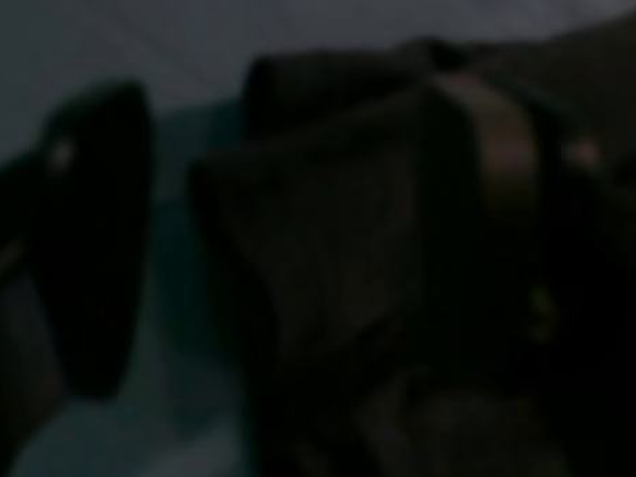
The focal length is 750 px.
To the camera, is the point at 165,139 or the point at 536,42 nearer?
the point at 165,139

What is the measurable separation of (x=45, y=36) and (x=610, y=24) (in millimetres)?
220

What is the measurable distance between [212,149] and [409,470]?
0.125 metres

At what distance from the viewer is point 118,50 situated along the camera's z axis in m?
0.190

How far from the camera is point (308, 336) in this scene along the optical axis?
21.1 centimetres

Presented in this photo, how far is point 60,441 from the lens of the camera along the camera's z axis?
0.651ft

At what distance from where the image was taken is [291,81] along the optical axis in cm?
20.1

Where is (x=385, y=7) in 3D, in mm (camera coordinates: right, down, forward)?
(22, -74, 236)

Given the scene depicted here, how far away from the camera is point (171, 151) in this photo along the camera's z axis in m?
0.203

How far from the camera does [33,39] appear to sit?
0.585 feet

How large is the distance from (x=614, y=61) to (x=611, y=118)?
2.2 centimetres

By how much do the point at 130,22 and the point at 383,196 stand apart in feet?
0.279

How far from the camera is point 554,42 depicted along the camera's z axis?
278mm

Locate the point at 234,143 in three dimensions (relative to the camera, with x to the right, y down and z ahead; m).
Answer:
(-0.024, -0.027, 0.214)

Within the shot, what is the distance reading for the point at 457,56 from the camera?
0.813 feet

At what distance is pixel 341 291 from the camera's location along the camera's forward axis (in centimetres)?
21.7

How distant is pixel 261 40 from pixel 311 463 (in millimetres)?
127

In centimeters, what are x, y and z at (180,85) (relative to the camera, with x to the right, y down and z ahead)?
(-3.7, -4.2, 20.1)

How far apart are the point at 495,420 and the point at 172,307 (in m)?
0.133
